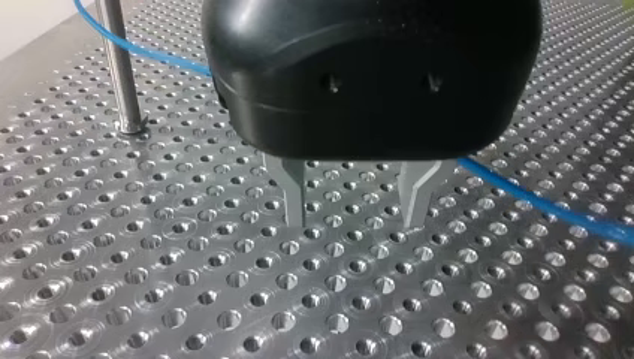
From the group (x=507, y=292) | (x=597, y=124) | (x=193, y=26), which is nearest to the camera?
(x=507, y=292)

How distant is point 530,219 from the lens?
0.753 ft

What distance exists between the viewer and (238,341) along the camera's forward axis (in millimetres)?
162

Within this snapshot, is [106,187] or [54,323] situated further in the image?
[106,187]

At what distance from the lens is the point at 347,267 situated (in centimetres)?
19.5

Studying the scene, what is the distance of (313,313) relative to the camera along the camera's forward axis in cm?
17.4

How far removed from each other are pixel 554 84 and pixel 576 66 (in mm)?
62

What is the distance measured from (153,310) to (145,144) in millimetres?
124

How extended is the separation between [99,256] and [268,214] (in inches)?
2.95

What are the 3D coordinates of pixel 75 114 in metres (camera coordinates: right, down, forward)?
(-0.156, -0.050, 0.288)

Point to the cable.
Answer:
(539, 202)

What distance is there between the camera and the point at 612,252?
214 mm

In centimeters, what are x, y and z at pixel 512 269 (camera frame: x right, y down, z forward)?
(8.3, 3.3, 20.0)

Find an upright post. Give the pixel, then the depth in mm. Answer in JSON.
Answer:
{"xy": [120, 68], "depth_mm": 251}

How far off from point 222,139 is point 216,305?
0.415ft

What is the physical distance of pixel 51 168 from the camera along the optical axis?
0.24 metres

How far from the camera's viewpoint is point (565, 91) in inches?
14.48

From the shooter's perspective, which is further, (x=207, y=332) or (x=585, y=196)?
(x=585, y=196)

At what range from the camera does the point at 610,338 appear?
173mm
